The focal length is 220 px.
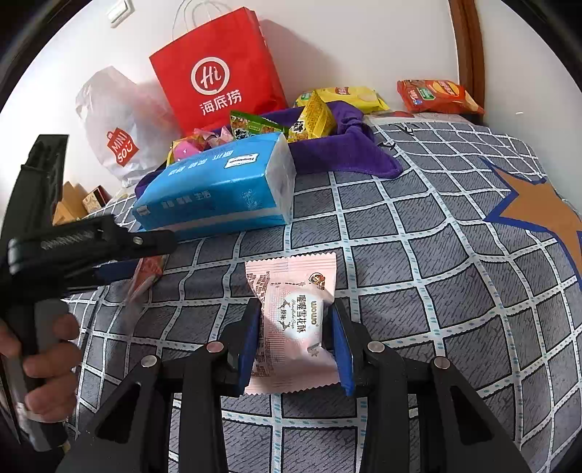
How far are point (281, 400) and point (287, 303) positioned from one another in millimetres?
52

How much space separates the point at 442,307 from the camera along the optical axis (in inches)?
3.98

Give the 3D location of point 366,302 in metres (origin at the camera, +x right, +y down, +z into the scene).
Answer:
(0.041, 0.031, 0.121)

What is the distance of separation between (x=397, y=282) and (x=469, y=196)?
117 mm

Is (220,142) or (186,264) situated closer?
(186,264)

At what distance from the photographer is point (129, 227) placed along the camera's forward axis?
10.90 inches

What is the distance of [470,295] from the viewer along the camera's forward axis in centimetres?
9.7

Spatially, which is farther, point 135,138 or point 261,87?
point 135,138

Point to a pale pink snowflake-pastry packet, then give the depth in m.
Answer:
[293, 324], 0.098 m

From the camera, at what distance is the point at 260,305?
0.109 metres

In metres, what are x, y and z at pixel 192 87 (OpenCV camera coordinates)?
(-0.208, -0.325, 0.333)

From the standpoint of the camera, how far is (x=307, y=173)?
234 mm

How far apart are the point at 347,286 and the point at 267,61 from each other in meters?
0.422

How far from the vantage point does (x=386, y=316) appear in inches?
4.33

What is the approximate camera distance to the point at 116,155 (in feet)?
1.290

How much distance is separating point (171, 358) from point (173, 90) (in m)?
0.488

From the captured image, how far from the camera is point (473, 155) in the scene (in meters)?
0.192

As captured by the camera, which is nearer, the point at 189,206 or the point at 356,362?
the point at 356,362
